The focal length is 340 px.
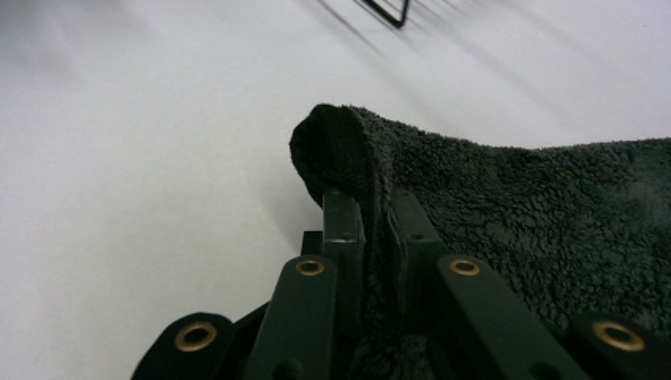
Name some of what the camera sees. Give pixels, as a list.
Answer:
- towel (537, 214)

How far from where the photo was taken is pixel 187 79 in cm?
20.4

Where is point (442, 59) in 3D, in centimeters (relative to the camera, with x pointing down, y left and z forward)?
(-8.3, -6.9, 21.7)

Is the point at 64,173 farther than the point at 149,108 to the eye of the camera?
No

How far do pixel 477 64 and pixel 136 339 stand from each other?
23.2cm

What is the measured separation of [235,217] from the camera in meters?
0.161

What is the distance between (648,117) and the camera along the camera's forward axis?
196mm

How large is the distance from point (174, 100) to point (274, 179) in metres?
0.081

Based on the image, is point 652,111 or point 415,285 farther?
point 652,111

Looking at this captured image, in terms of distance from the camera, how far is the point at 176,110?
19.2 centimetres

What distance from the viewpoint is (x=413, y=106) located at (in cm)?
19.7

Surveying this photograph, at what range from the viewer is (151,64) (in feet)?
0.688

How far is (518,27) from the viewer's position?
9.23 inches

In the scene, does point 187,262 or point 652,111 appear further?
point 652,111

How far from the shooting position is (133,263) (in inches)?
5.86

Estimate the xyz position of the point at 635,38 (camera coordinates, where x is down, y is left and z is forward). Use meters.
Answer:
(-0.103, -0.203, 0.231)

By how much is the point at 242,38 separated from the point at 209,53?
0.078 ft

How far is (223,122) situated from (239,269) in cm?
8.4
